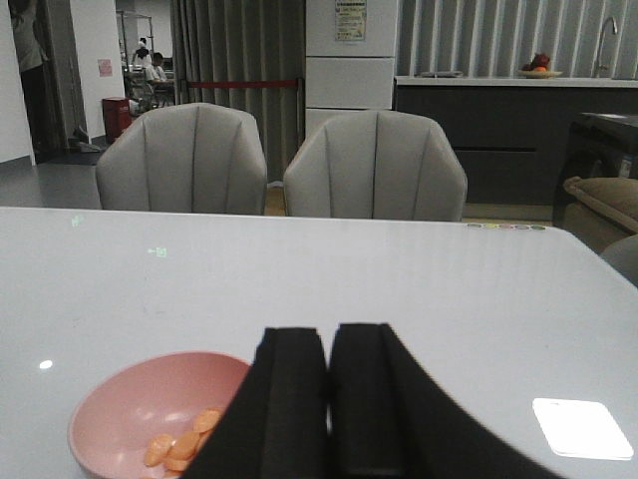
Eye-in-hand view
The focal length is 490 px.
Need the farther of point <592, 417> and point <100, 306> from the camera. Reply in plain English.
Farther: point <100, 306>
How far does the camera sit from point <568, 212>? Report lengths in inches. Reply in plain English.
About 66.9 inches from the camera.
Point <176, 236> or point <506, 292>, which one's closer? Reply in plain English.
Closer: point <506, 292>
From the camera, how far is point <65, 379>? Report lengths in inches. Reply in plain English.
It's about 18.8 inches away.
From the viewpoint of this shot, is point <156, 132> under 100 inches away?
yes
